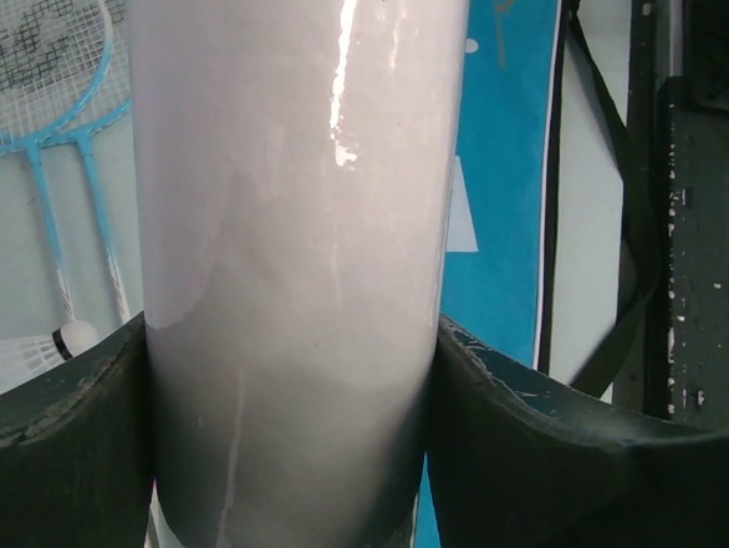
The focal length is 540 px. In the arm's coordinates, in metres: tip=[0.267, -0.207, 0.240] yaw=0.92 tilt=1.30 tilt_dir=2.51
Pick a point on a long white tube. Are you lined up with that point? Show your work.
Long white tube: pixel (297, 46)
Spot straight below the gripper: (293, 314)
Offset right in the picture ≈ 0.009 m
Offset up in the picture ≈ 0.013 m
Picture right, in the arm's axes = (cos(yaw), sin(yaw)) = (cos(0.92), sin(0.92)) = (0.606, 0.796)
Picture up, in the arm's axes = (-sin(yaw), cos(yaw)) = (-0.796, 0.606)
Move = offset right × picture right + offset up × picture up = 0.009 × (0.606, 0.796) + 0.013 × (-0.796, 0.606) = (-0.005, 0.015) m
Target = tip + move = (0.267, -0.207) + (-0.005, 0.015) = (0.262, -0.192) m
Length of the move = √((-0.005)² + 0.015²) = 0.016 m
Lined up (within 0.02 m)? 0.016 < 0.02, so yes
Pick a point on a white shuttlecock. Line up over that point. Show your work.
White shuttlecock: pixel (4, 364)
Spot straight below the gripper: (293, 314)
Offset right in the picture ≈ -0.198 m
Offset up in the picture ≈ 0.028 m, ignoring height (the point only appears below the landing spot because of the viewpoint)
Picture right, in the arm's axes = (cos(yaw), sin(yaw)) = (cos(0.92), sin(0.92)) = (0.606, 0.796)
Picture up, in the arm's axes = (-sin(yaw), cos(yaw)) = (-0.796, 0.606)
Move = offset right × picture right + offset up × picture up = -0.198 × (0.606, 0.796) + 0.028 × (-0.796, 0.606) = (-0.142, -0.141) m
Target = tip + move = (0.267, -0.207) + (-0.142, -0.141) = (0.125, -0.348) m
Length of the move = √((-0.142)² + (-0.141)²) = 0.200 m
Already lined up (within 0.02 m)? 0.200 ≥ 0.02, so no
